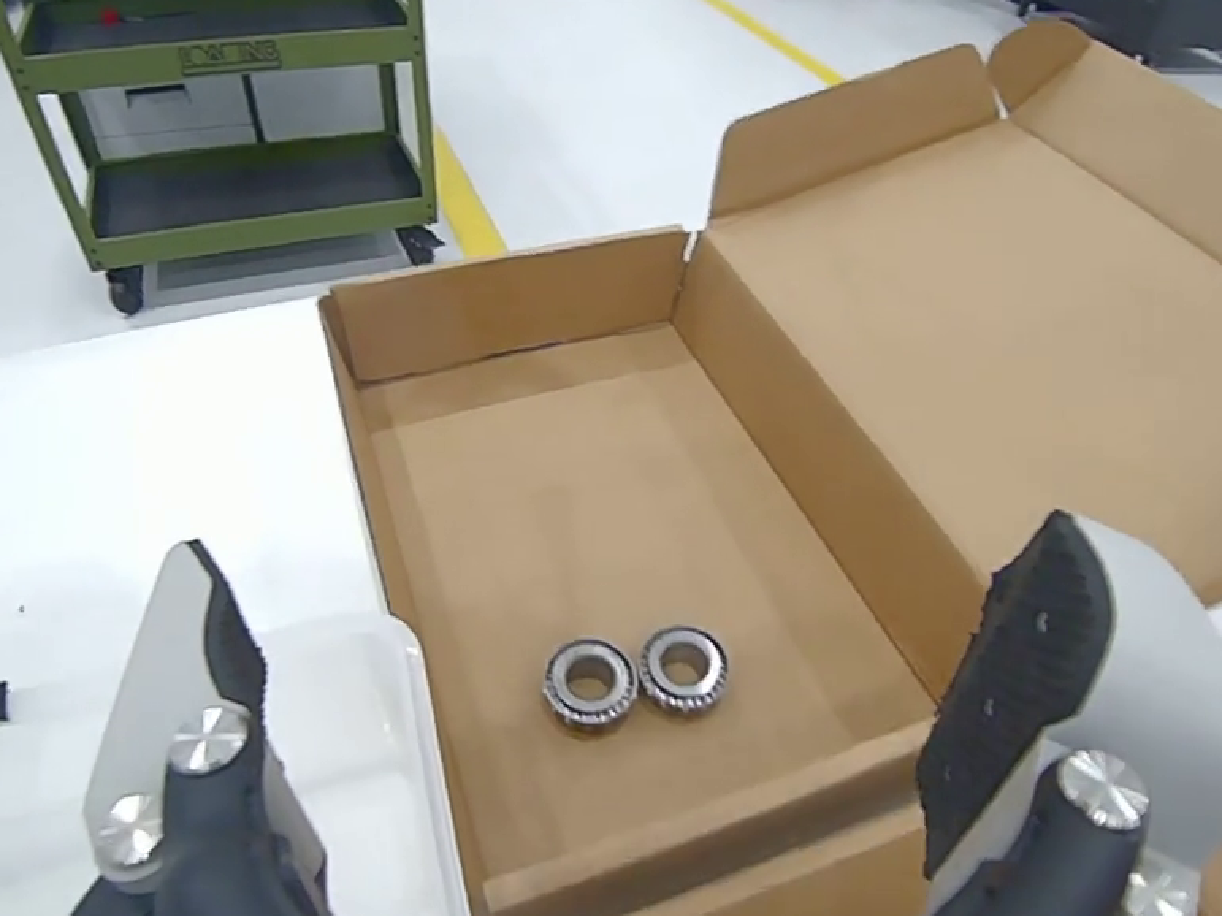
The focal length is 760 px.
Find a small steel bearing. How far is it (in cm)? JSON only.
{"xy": [579, 658], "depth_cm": 31.1}
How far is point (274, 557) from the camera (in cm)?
36.1
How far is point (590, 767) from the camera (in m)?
0.296
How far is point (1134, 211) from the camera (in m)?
0.378
